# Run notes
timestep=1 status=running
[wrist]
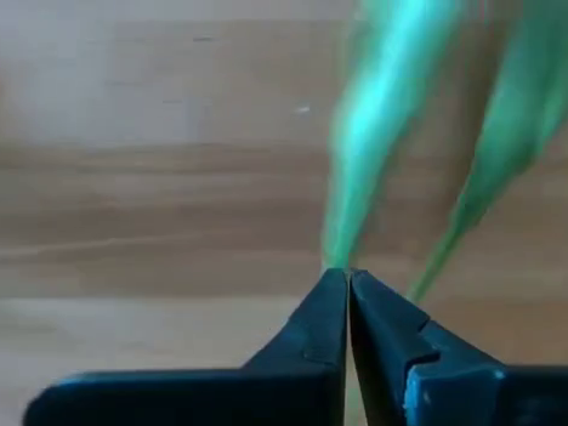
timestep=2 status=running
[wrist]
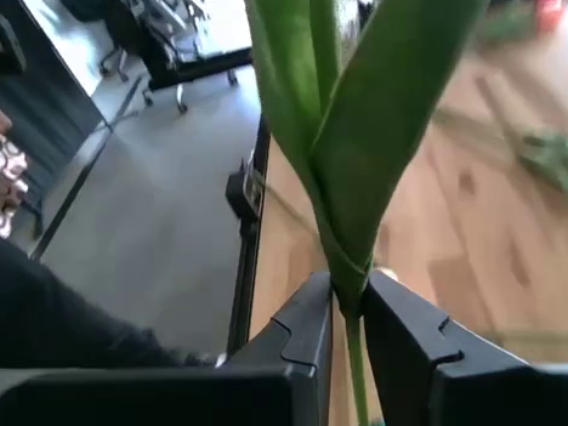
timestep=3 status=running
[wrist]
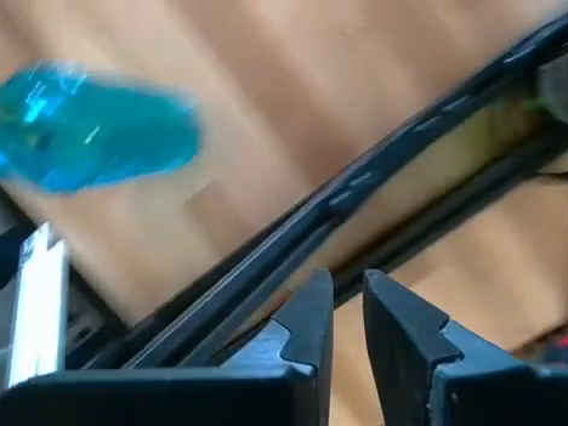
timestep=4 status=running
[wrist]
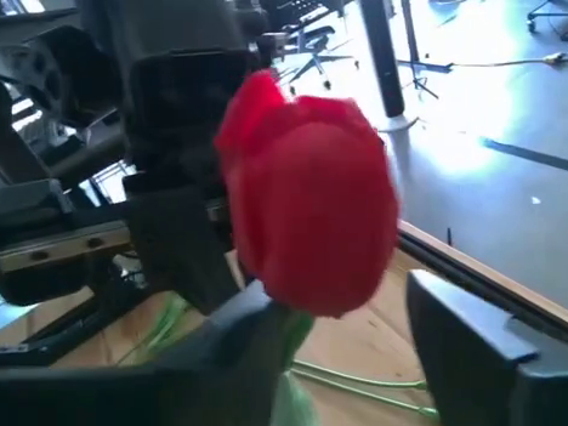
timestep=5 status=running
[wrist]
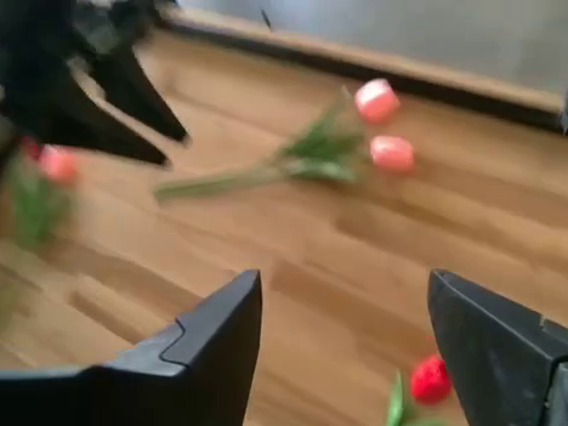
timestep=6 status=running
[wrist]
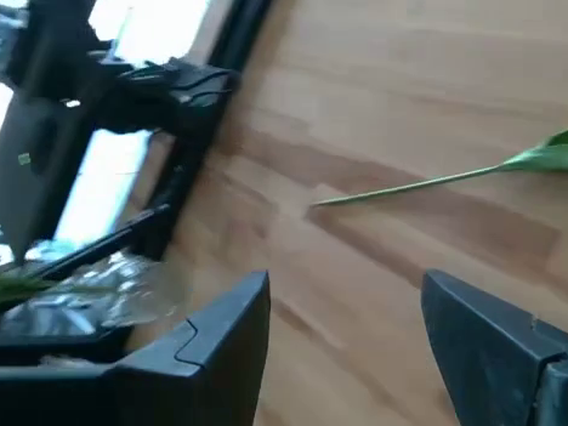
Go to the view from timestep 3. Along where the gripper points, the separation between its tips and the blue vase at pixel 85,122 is 7.5cm.
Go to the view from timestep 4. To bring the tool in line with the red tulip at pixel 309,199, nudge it left.
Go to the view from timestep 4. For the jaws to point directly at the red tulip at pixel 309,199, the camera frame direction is up.
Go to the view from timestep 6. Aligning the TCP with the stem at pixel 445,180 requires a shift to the right.
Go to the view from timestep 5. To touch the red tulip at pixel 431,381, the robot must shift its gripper 9.3cm right, 20.9cm down and 18.7cm forward.
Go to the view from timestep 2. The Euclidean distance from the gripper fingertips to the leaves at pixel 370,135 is 4.7cm.
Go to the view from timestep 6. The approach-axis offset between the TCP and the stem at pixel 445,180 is 23.3cm.
